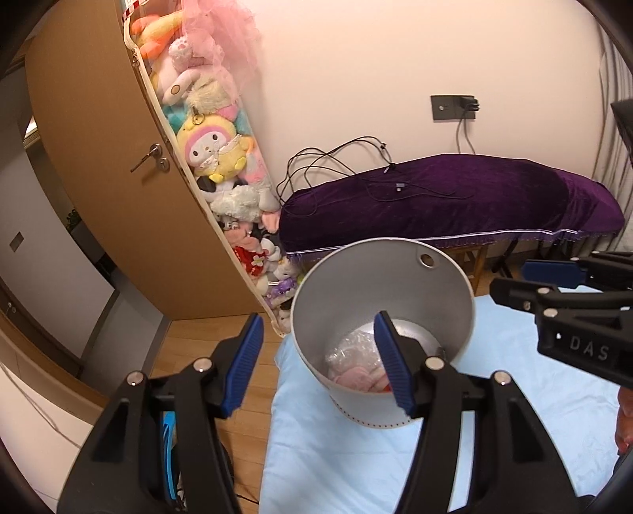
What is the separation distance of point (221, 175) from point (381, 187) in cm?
46.9

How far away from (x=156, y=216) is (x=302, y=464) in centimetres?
103.3

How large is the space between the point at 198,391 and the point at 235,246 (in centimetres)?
74.1

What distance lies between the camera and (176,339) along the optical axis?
1345 millimetres

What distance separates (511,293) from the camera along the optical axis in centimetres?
10.8

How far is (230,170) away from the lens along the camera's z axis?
609 millimetres

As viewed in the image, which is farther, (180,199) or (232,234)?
(180,199)

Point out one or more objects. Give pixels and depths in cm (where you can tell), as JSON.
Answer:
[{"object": "purple velvet-covered bench", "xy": [455, 202], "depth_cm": 58.6}, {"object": "grey round trash bin", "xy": [415, 277], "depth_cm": 36.4}, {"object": "light blue bed sheet", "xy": [336, 455], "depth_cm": 35.5}, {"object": "wooden door", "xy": [99, 178]}]

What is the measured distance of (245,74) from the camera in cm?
56.9

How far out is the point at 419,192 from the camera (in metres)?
0.628

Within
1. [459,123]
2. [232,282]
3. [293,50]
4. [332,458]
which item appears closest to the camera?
[332,458]

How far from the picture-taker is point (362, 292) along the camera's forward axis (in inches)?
16.42

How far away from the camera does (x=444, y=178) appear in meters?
0.635

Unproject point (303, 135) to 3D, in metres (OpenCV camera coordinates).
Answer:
(-0.050, -0.414, 0.753)

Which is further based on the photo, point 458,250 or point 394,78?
point 458,250

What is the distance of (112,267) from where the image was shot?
2312 mm

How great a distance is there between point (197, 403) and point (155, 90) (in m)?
0.714

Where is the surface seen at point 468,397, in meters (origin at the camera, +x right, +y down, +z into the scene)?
(0.053, 0.050, 0.063)
